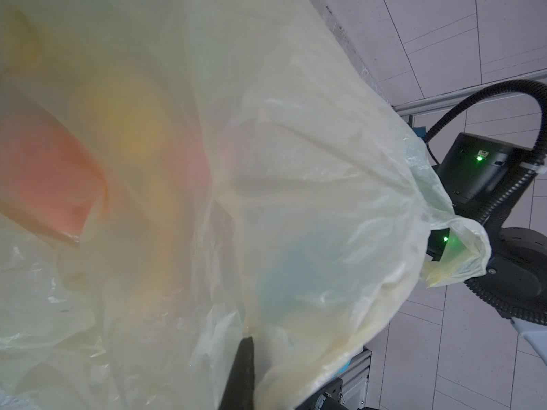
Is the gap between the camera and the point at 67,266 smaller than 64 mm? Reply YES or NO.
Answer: NO
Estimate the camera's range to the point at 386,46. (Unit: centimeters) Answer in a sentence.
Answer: Measured from the camera, the point at 386,46 is 57.2 cm away.
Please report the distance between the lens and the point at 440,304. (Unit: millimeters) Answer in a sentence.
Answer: The distance between the lens and the point at 440,304 is 693 mm.
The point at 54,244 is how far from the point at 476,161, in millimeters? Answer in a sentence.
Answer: The actual distance between the point at 476,161 and the point at 54,244 is close to 382 mm.
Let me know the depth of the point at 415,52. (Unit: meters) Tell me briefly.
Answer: The point at 415,52 is at a depth of 0.582 m.
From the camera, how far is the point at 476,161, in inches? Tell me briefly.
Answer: The depth of the point at 476,161 is 10.0 in.
